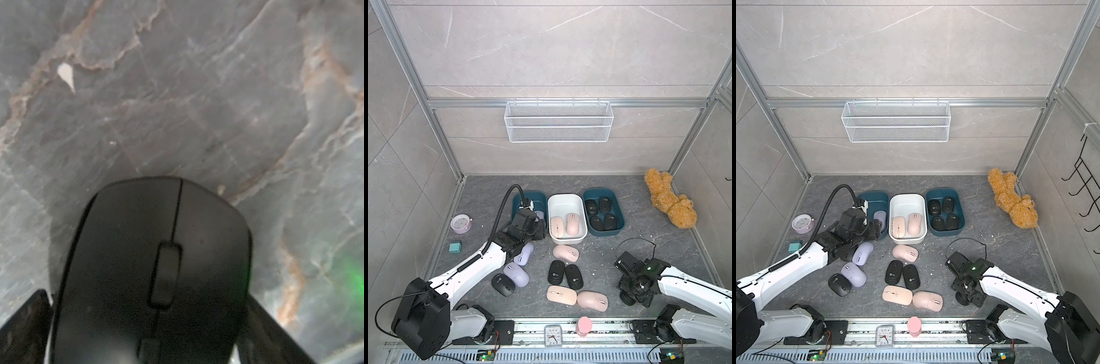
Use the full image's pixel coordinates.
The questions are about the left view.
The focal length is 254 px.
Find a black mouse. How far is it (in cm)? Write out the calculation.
Pixel: (150, 264)
Endpoints: (62, 276), (247, 292)
Size in the image = sqrt((247 - 62)^2 + (292 - 276)^2) = 186 px
True size ≈ 5.7 cm
Distance = focal length * true size / size in the image = 254 * 5.7 / 186 = 7.8 cm
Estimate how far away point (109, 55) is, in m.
0.074
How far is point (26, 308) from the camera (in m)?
0.079
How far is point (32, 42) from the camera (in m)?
0.073
